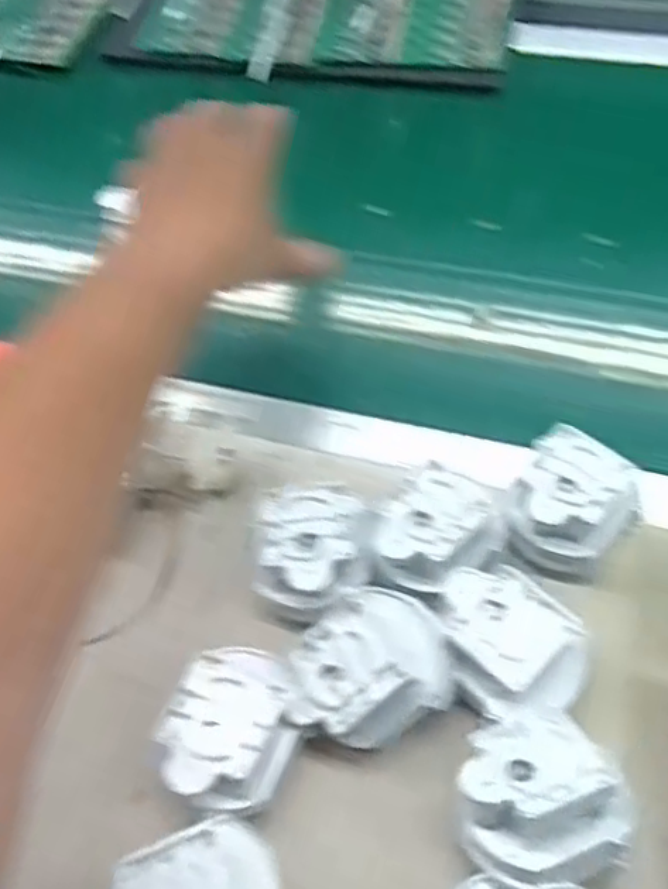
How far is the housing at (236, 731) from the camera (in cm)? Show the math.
Opposite edges: (230, 645), (231, 814)
Physical size ≈ 7.7 cm
Size in the image = √((231 - 230)² + (814 - 645)²) = 169 px
Focal length ≈ 860 px
Depth = focal length × physical size / size in the image = 860 × 7.7 / 169 = 39.2 cm
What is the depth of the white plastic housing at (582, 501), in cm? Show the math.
Opposite edges: (606, 445), (536, 567)
Physical size ≈ 7.3 cm
Size in the image = √((606 - 536)² + (567 - 445)²) = 141 px
Depth = focal length × physical size / size in the image = 860 × 7.3 / 141 = 44.5 cm
